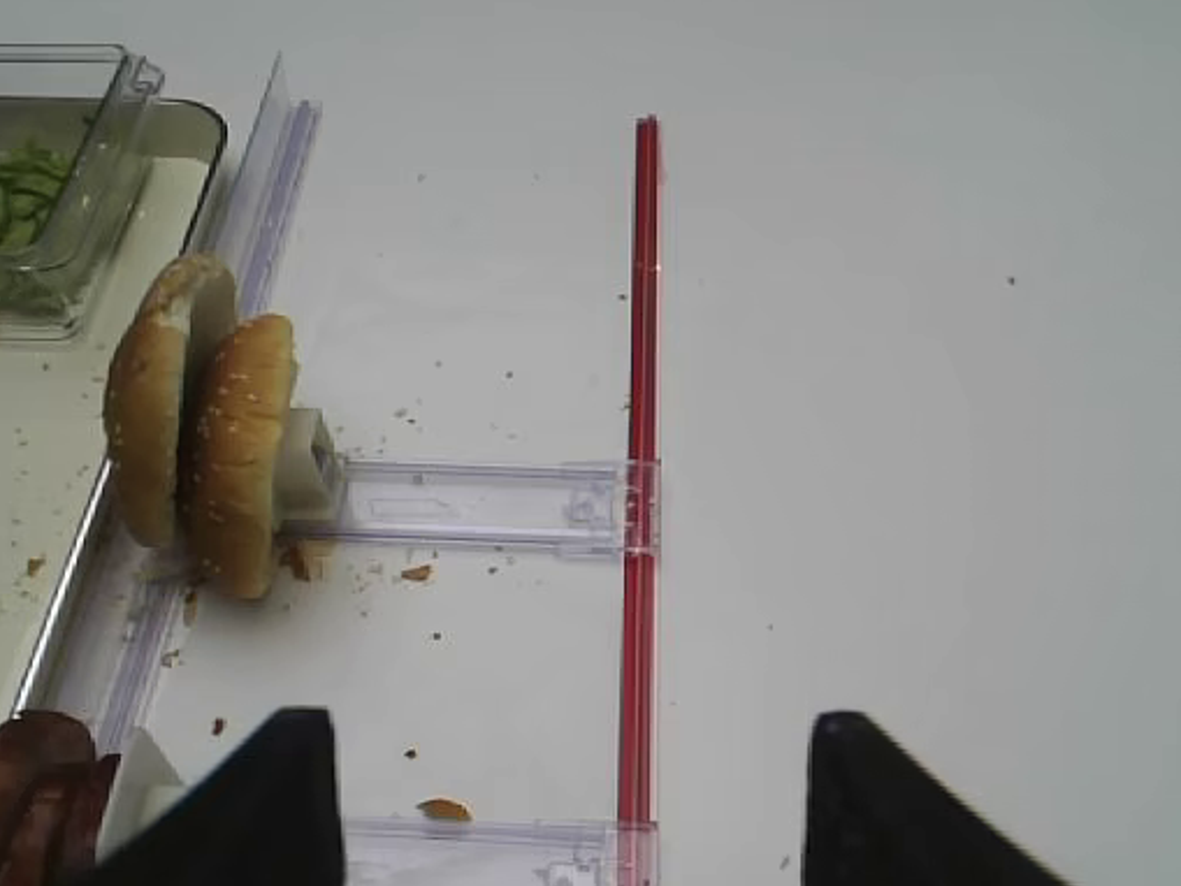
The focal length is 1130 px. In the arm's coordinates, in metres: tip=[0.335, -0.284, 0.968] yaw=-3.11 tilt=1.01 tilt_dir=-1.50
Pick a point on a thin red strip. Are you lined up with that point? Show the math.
Thin red strip: pixel (639, 648)
Spot straight below the gripper: below the picture
Offset right in the picture ≈ 0.010 m
Offset up in the picture ≈ 0.134 m
Picture right, in the arm's axes = (cos(yaw), sin(yaw)) = (cos(-3.11), sin(-3.11)) = (-1.000, -0.032)
Picture up, in the arm's axes = (-sin(yaw), cos(yaw)) = (0.032, -1.000)
Move = offset right × picture right + offset up × picture up = 0.010 × (-1.000, -0.032) + 0.134 × (0.032, -1.000) = (-0.006, -0.134) m
Goal = tip + move = (0.335, -0.284) + (-0.006, -0.134) = (0.329, -0.418) m
Distance to move = √((-0.006)² + (-0.134)²) = 0.134 m
Lined up (within 0.02 m)? 0.134 ≥ 0.02, so no
